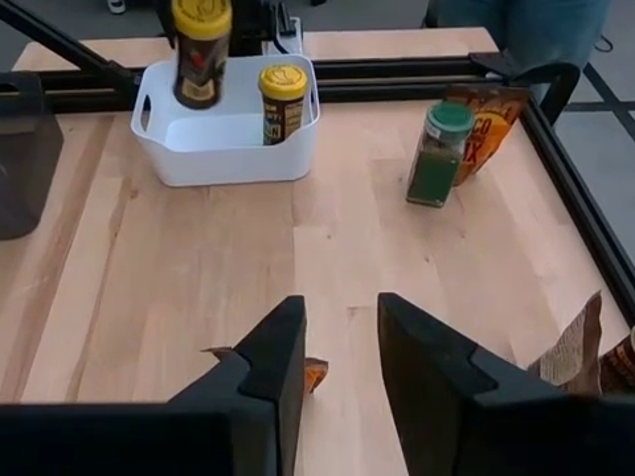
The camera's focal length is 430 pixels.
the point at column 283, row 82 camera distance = 42.6 cm
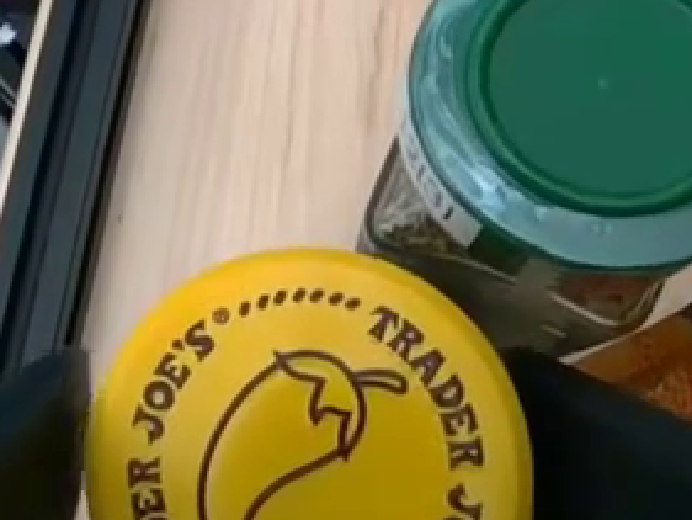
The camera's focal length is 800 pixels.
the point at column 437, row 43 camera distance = 9.6 cm
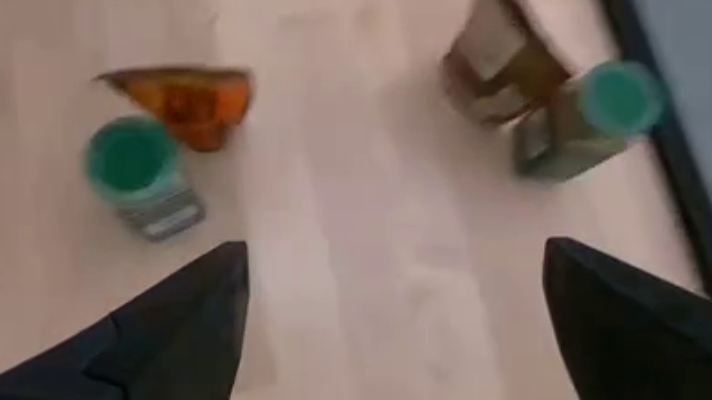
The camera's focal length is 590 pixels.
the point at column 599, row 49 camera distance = 45.1 cm
